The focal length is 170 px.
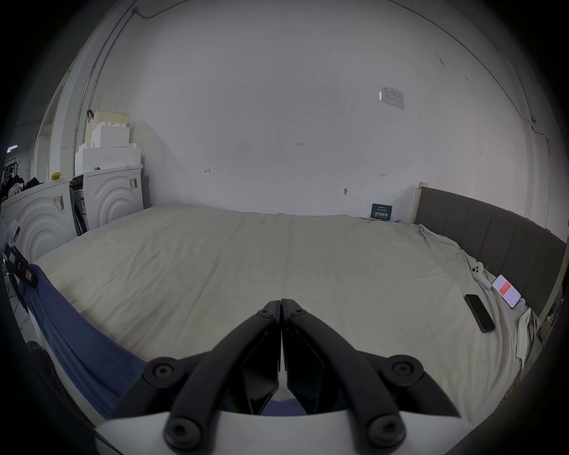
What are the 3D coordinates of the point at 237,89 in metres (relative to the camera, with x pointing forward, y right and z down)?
(0.884, -0.330, -0.962)

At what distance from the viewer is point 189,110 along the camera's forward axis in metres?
0.930

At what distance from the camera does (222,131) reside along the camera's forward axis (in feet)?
3.253

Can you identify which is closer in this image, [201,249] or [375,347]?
[375,347]

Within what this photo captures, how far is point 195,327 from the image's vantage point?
246mm

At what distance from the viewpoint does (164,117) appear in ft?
3.084

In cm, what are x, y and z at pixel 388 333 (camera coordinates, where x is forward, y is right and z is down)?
(25.1, 20.6, 21.1)

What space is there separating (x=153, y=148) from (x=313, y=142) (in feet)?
4.239

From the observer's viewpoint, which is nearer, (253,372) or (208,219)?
(253,372)

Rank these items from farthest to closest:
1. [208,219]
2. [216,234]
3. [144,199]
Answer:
[144,199]
[208,219]
[216,234]

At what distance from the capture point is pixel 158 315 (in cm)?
24.5

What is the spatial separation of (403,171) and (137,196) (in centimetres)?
204.9

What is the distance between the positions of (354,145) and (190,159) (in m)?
1.164

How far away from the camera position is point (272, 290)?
1.226 ft

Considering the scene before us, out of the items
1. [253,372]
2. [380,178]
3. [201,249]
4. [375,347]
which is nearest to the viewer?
[253,372]

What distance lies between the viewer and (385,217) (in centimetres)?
112.9

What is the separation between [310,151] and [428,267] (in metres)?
0.929

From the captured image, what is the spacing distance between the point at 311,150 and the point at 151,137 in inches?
51.87

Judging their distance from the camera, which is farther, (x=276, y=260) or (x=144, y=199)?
(x=144, y=199)

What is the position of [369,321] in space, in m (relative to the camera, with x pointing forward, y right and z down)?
(0.287, 0.177, 0.193)

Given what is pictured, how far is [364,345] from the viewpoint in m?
0.235

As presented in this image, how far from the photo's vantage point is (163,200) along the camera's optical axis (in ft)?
3.812

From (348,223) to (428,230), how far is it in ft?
1.673
